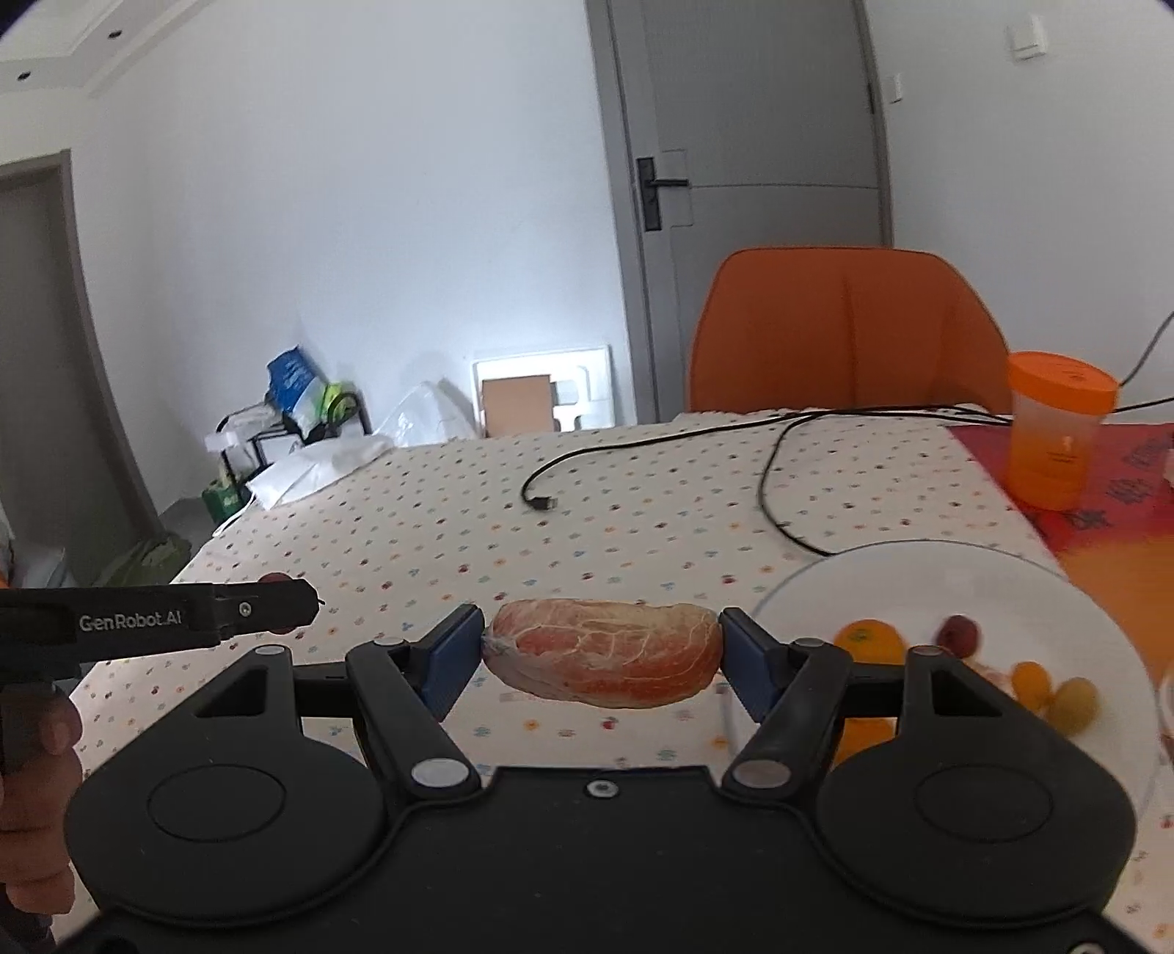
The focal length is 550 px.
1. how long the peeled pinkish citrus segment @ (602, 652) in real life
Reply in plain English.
I make the peeled pinkish citrus segment @ (602, 652) about 2.2 in.
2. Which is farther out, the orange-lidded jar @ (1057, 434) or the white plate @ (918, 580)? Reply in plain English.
The orange-lidded jar, by depth.
